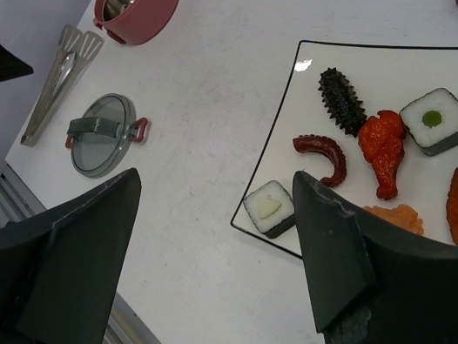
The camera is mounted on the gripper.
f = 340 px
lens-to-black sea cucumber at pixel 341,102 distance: 32.2 centimetres
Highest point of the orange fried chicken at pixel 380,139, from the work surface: 3.6 centimetres
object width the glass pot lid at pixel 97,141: 9.3 centimetres
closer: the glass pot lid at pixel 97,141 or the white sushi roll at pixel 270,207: the white sushi roll
